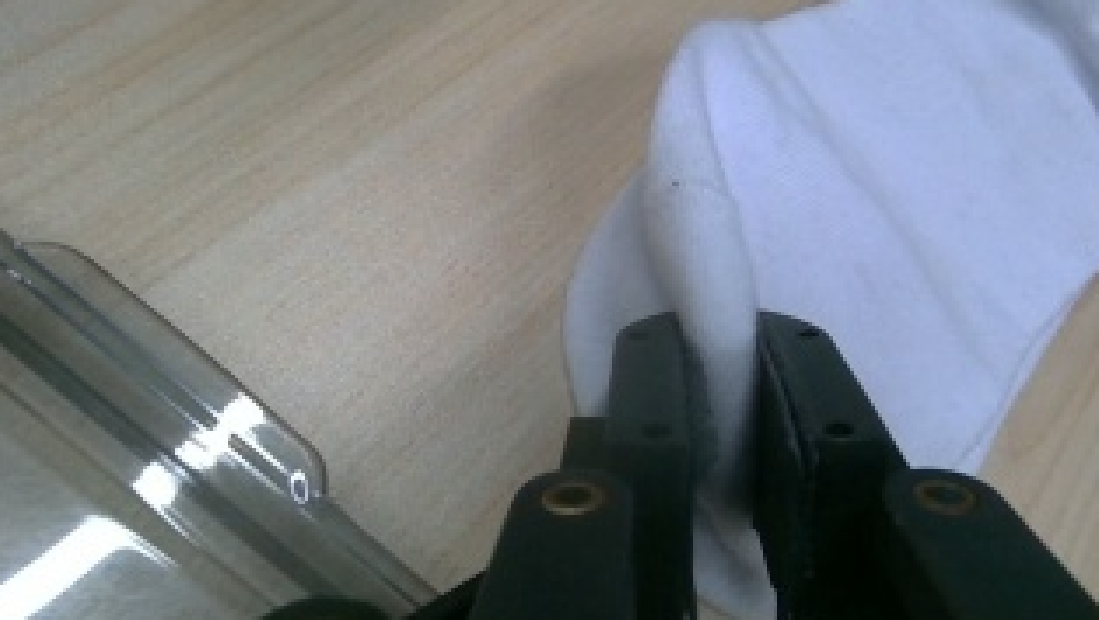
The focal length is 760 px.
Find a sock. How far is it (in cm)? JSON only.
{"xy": [953, 173], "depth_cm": 15.5}
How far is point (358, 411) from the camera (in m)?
0.099
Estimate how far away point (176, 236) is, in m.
0.098
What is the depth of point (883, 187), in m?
0.140
